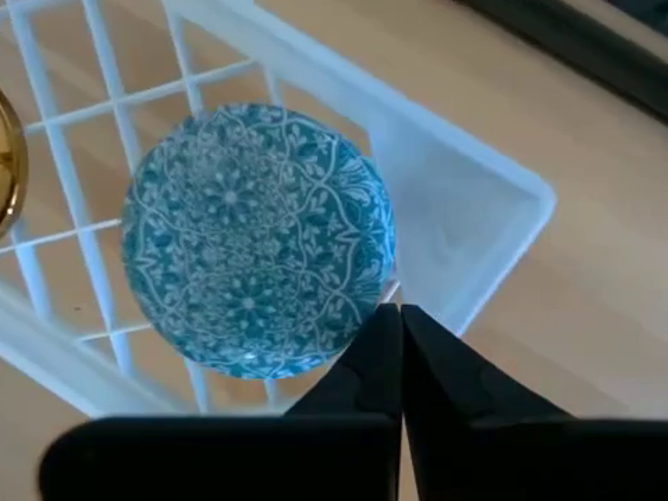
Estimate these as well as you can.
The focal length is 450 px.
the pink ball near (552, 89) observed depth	no pink ball in this image
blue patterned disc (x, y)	(258, 237)
